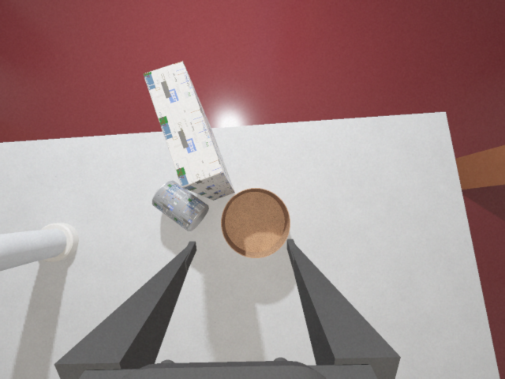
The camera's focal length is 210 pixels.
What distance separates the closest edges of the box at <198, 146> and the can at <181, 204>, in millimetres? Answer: Approx. 15mm.
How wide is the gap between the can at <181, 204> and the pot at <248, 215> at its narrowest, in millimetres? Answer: Approx. 38mm.
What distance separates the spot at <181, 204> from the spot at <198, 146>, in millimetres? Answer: Approx. 209mm.
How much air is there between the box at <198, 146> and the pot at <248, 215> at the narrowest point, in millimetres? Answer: Approx. 12mm.
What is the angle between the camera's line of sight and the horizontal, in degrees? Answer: Approx. 83°.
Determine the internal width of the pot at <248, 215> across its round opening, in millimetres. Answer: Approx. 150mm.
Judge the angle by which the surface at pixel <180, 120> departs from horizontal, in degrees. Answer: Approx. 0°.
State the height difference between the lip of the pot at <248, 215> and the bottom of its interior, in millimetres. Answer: Approx. 63mm.
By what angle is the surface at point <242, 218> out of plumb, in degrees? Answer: Approx. 90°.
